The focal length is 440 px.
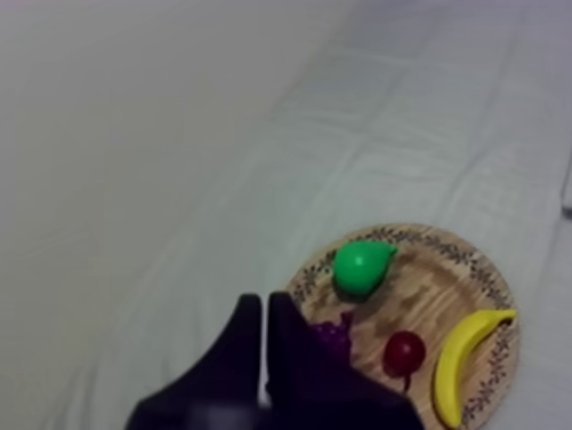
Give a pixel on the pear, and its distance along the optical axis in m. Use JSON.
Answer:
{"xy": [362, 265], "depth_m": 0.549}

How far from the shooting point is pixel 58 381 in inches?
24.20

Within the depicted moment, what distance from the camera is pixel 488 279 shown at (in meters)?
0.533

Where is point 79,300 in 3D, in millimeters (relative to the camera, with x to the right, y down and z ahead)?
(-316, 132, 618)

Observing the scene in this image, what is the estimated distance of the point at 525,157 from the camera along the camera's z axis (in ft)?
2.064

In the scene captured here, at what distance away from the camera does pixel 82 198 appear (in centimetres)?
58.5

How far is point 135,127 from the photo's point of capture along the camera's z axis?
0.621 m

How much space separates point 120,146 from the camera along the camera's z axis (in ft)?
2.007

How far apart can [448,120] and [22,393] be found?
83.8 cm

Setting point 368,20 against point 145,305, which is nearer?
point 145,305

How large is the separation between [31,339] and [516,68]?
3.190ft

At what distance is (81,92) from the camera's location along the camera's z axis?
54.0 cm

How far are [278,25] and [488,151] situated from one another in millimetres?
451

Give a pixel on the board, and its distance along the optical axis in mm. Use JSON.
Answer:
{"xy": [461, 286], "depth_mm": 545}

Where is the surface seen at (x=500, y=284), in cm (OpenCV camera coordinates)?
(28.1, 8.9, 52.2)

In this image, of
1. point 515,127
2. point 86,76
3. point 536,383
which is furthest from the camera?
point 515,127

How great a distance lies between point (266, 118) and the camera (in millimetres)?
834

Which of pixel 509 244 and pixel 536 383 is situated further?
pixel 509 244

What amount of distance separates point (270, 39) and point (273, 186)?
28.9cm
